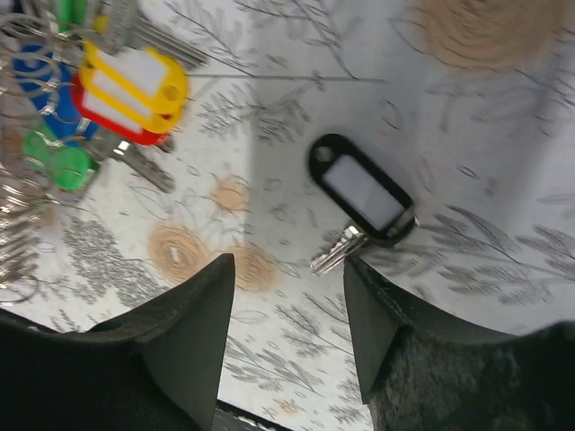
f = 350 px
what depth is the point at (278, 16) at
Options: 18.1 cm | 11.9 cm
11.9 cm
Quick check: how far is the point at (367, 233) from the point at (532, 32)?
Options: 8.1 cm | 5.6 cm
8.1 cm
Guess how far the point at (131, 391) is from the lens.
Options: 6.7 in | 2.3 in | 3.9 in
2.3 in
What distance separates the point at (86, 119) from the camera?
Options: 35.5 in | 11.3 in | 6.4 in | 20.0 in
6.4 in
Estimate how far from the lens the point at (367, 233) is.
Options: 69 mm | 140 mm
140 mm
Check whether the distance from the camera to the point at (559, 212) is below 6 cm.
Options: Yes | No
No
